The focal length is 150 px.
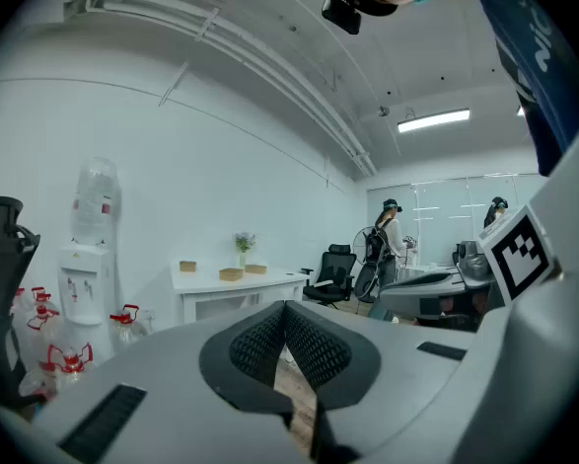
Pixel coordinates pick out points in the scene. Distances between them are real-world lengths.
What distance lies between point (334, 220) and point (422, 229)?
1.890 metres

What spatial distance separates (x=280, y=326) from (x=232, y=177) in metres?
1.495

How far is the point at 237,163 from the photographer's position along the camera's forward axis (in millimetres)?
1380

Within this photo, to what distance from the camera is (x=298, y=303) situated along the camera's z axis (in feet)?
0.330

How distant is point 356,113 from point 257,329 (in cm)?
359.5

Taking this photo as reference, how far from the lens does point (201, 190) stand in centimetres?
114.2

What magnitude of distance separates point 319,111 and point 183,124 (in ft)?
5.546

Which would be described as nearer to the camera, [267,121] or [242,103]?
[242,103]

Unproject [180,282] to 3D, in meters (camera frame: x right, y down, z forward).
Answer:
(-0.527, 0.251, 0.609)

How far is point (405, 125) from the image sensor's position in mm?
1734

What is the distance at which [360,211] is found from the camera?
3.443 meters

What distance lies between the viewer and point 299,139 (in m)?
2.101

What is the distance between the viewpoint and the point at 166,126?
869mm

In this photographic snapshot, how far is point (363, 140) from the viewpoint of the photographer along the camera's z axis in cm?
287.8

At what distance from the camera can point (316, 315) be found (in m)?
0.084

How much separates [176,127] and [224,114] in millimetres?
554

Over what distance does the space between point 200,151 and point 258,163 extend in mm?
644

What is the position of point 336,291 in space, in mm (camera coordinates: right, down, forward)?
(568, 714, 1681)

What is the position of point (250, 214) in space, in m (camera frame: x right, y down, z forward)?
(-0.404, -0.177, 1.489)

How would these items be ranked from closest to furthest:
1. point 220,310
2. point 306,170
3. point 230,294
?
point 230,294 → point 220,310 → point 306,170

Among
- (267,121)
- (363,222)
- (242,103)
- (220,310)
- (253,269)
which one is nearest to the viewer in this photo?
(253,269)

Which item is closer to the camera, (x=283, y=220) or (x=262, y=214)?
(x=262, y=214)

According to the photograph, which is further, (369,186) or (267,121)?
(369,186)
